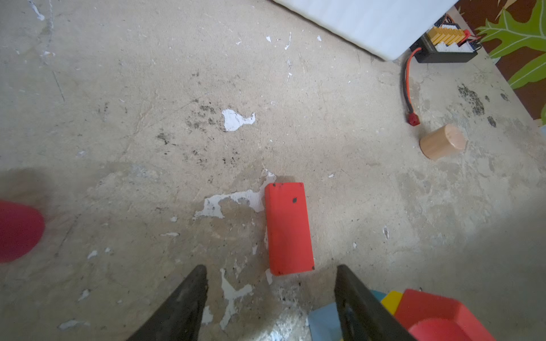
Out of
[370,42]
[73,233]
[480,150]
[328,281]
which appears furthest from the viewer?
[480,150]

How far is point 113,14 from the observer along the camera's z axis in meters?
0.17

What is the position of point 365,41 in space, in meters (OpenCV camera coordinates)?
(0.119, -0.150, 0.243)

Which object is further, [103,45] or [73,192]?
[103,45]

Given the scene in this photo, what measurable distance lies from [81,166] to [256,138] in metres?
0.12

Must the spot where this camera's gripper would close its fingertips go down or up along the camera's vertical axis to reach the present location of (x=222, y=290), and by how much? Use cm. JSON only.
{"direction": "down", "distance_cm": 2.5}

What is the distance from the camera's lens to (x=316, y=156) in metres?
0.18

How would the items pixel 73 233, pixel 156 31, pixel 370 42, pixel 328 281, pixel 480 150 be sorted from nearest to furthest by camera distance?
pixel 73 233 → pixel 328 281 → pixel 156 31 → pixel 370 42 → pixel 480 150

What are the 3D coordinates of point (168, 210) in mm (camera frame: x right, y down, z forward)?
(-72, 28, 133)

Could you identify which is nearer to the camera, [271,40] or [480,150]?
[271,40]

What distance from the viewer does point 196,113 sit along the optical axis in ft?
0.53

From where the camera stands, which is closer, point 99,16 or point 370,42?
point 99,16

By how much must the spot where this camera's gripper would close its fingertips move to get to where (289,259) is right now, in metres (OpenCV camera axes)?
(0.013, 0.008, 0.038)

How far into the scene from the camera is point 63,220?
0.379 feet

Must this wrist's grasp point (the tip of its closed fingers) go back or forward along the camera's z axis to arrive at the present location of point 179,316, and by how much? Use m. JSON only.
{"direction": "back", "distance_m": 0.028}

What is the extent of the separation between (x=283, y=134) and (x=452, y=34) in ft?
1.15

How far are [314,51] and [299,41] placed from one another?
21 mm

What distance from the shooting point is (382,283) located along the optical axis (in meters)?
0.16

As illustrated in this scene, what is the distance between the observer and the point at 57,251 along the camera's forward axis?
11.0 cm

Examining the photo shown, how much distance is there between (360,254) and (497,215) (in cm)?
21.4

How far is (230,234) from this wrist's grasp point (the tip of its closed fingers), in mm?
55

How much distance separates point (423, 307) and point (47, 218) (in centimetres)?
21.8

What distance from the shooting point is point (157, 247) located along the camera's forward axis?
0.12 metres

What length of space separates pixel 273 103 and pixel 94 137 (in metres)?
0.14

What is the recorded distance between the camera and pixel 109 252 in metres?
0.12

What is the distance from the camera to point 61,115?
0.13m

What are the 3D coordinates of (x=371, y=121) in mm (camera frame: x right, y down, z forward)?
(116, -51, 222)
